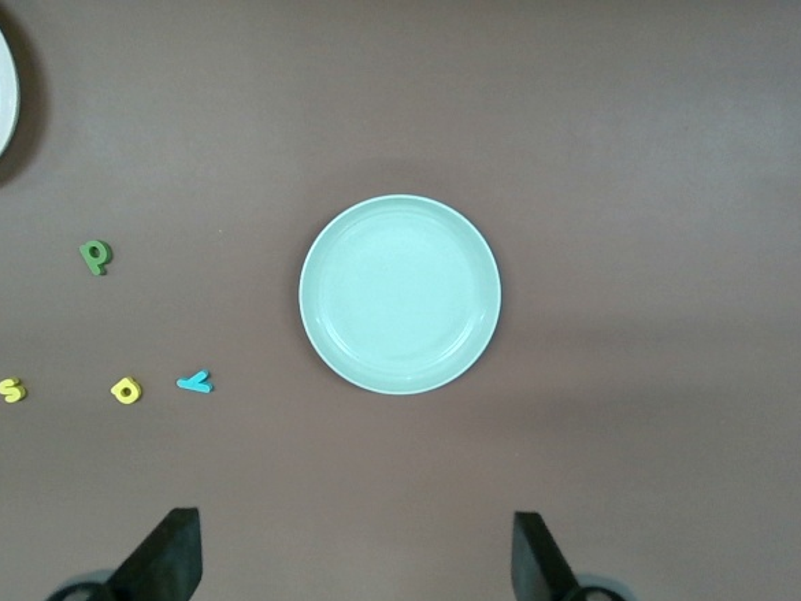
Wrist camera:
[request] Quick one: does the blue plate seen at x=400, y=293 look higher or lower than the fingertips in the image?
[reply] Higher.
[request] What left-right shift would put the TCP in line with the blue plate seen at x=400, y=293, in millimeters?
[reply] 19 millimeters to the right.
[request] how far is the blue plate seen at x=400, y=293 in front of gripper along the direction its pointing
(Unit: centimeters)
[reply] 38.9 centimeters.
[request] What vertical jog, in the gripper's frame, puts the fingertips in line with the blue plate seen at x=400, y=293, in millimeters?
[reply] 53 millimeters up.
